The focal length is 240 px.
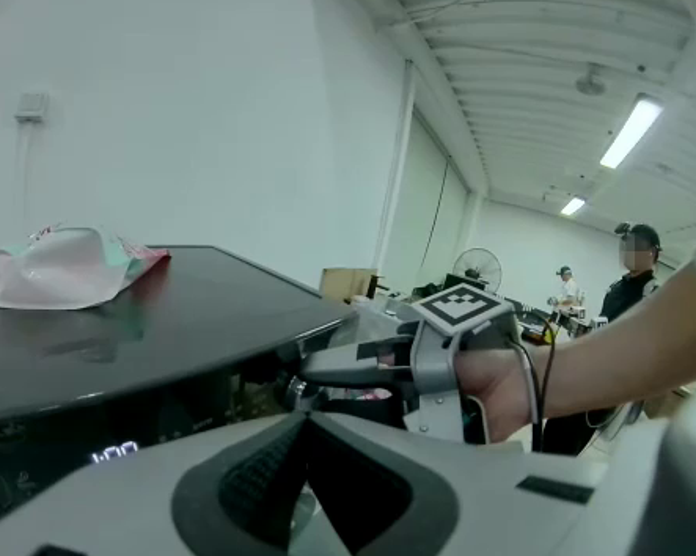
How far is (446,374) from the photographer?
149 millimetres

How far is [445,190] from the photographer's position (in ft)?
11.030

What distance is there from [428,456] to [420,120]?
2863mm

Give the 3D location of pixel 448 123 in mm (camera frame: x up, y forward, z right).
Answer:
(1768, 2478, 1211)

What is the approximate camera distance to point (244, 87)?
72.1cm

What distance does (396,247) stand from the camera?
8.121 ft

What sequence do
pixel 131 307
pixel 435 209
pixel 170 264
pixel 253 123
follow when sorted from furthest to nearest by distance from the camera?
pixel 435 209
pixel 253 123
pixel 170 264
pixel 131 307

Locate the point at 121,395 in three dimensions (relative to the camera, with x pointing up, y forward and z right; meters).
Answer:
(-0.066, 0.085, -0.124)

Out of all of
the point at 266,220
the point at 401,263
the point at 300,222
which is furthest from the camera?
the point at 401,263

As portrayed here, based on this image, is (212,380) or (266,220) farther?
(266,220)

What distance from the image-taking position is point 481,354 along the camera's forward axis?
16.9cm

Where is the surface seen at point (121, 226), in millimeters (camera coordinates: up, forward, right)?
(179, 532, -700)

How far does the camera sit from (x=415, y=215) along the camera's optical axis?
8.795ft

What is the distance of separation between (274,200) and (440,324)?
3.228 ft

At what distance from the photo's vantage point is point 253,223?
943 mm

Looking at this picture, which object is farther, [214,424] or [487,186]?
[487,186]

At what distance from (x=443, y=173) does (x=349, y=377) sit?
3.590 meters

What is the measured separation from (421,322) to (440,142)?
10.781 ft

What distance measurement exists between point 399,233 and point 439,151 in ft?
4.466

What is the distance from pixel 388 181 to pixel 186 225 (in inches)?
57.72

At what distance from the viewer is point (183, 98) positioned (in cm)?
56.6

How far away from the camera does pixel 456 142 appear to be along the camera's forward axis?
287.5 cm
